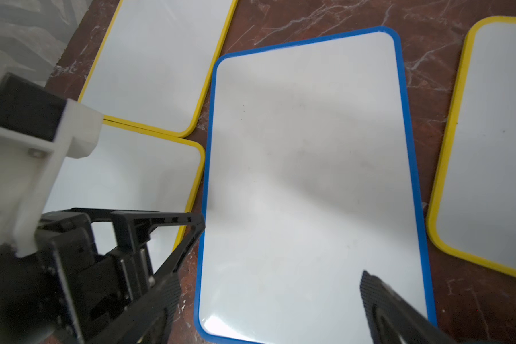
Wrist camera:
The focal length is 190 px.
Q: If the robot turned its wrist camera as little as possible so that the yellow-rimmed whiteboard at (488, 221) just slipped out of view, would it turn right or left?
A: left
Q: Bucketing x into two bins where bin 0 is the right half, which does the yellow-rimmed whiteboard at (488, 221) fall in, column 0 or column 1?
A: column 0
